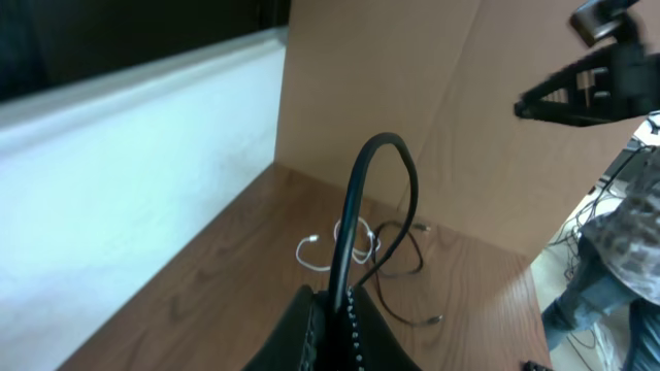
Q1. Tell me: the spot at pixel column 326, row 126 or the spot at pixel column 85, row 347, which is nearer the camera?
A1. spot at pixel column 85, row 347

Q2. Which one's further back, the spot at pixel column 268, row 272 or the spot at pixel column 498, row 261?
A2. spot at pixel column 498, row 261

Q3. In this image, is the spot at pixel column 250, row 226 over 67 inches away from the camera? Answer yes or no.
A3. No.

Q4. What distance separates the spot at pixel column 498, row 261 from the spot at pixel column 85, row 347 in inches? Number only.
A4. 36.4

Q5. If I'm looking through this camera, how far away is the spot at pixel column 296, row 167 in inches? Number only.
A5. 41.2

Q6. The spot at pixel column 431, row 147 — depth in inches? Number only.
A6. 34.2

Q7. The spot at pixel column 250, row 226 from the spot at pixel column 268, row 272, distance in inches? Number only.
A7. 5.8

